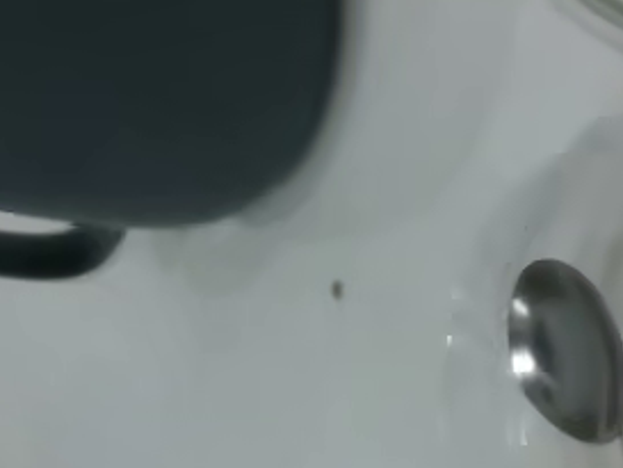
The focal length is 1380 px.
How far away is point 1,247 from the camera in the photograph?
0.347m

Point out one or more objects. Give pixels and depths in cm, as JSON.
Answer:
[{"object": "empty spoon bowl", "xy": [571, 361], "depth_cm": 19.8}]

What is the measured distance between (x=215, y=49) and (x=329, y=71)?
0.030m

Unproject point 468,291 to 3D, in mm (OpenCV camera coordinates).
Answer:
(30, 11, 268)

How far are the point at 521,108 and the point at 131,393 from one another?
18.6 centimetres

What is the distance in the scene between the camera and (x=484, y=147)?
0.866ft

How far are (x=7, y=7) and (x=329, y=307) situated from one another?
0.319ft

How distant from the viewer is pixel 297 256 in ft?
1.055

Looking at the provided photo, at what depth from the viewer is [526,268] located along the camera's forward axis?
22.8 centimetres

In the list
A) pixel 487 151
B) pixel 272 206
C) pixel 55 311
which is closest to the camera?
pixel 487 151

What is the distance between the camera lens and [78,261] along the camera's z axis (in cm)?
35.7

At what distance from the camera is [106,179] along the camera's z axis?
0.291 m

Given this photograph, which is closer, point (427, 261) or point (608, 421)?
point (608, 421)

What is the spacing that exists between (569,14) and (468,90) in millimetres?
29

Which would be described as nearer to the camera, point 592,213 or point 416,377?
point 592,213

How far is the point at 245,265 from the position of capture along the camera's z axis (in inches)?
13.49

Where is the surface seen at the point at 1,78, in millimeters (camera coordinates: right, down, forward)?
(-59, -29, 264)

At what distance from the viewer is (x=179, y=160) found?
0.294m
